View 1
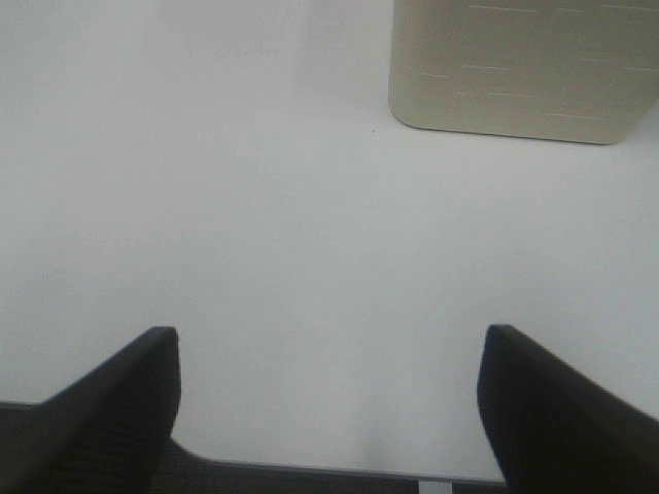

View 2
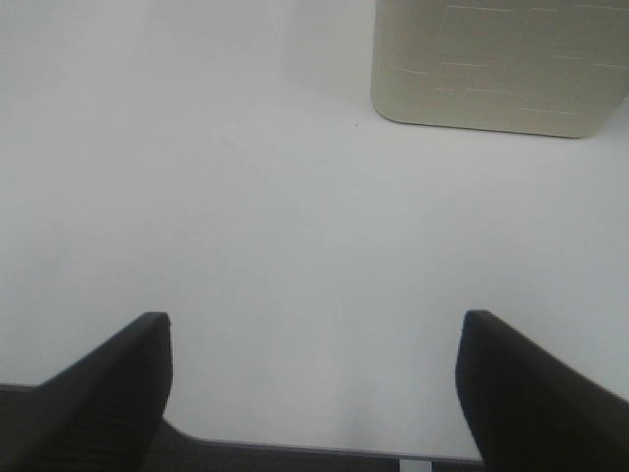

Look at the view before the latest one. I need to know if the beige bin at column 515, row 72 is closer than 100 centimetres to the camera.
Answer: yep
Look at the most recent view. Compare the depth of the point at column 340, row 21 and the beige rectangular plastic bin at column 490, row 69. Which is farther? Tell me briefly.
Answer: I think the point at column 340, row 21.
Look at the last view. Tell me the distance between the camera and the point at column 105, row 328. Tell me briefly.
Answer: Around 34.5 centimetres.
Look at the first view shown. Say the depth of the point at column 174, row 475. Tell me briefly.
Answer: Somewhere near 30.6 centimetres.
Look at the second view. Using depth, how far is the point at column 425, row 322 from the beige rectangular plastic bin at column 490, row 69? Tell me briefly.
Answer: Close to 20.4 centimetres.
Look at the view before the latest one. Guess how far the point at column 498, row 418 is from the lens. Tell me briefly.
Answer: Somewhere near 11.0 centimetres.
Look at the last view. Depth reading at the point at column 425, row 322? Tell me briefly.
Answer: Depth: 35.4 centimetres.
